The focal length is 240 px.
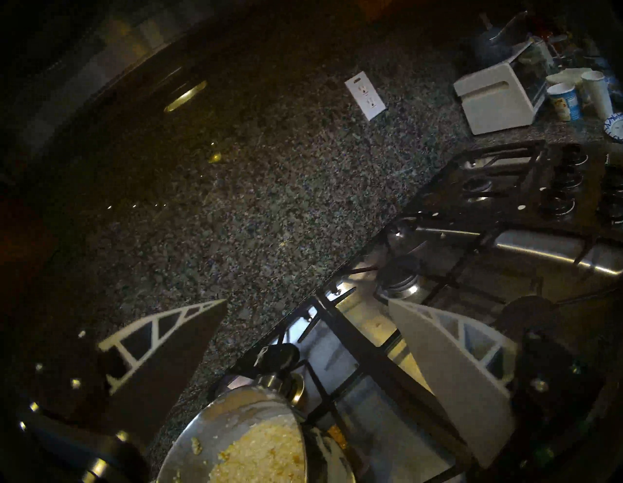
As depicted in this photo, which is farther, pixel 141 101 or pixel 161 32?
pixel 141 101

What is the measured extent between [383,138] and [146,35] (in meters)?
0.572

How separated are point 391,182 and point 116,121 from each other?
64.9 centimetres

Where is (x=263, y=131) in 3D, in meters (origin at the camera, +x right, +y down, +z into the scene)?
(-0.095, -0.236, 0.502)

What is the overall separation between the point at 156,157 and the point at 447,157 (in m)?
0.775

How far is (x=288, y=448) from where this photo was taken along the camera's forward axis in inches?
8.71

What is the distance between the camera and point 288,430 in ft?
0.788

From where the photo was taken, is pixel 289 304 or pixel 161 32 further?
pixel 289 304

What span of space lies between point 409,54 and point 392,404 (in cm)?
82.7

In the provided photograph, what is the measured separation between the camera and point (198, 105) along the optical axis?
1.479 feet

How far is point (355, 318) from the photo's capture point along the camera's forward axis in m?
0.396

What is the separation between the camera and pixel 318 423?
0.286 meters

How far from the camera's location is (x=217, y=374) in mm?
539

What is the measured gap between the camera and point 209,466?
0.755ft

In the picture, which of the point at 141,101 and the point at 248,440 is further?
the point at 141,101

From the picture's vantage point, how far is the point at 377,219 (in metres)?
0.628

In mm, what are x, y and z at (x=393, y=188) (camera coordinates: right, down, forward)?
(235, -140, 632)

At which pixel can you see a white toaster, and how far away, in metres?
(499, 98), 0.545 metres
